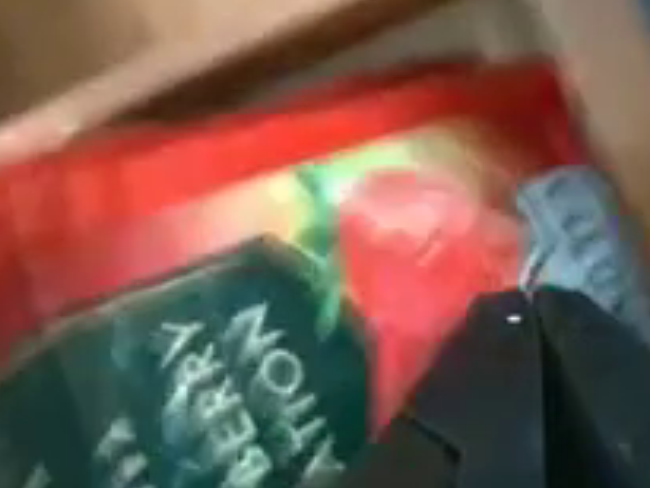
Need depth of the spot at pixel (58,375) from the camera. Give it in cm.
Roughly 9.6 centimeters from the viewpoint.
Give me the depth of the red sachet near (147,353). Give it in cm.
Roughly 9.7 centimeters.
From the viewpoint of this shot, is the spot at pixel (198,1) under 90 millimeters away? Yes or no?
No
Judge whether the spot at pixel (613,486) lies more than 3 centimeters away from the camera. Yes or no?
Yes
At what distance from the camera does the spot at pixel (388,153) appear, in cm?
10.3 centimeters from the camera.
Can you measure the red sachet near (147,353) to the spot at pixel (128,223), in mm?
I'd say 12 millimeters.
